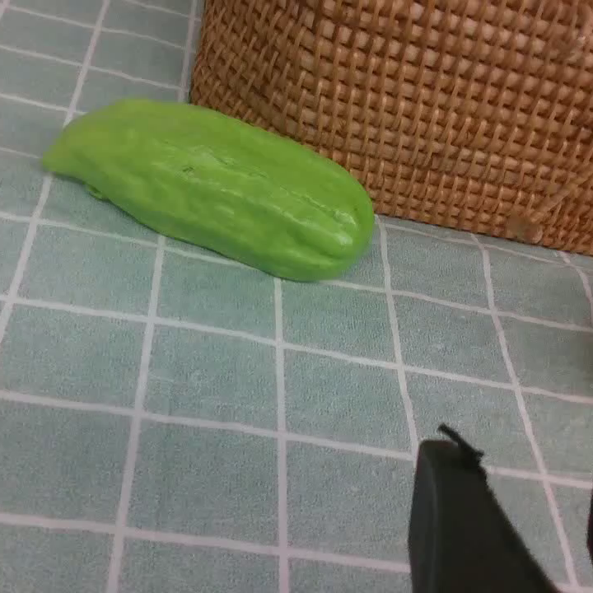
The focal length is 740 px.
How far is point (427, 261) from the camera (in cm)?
35.1
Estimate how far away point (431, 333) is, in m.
0.318
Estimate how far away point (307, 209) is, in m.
0.280
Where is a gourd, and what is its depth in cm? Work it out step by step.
Position in the image: (215, 186)
Edge pixels: (190, 243), (236, 119)
Size in pixels = √((236 - 190)² + (243 - 119)²) = 132 px
True size ≈ 5.3 cm
Depth = focal length · true size / size in pixels = 740 · 5.3 / 132 = 29.7 cm
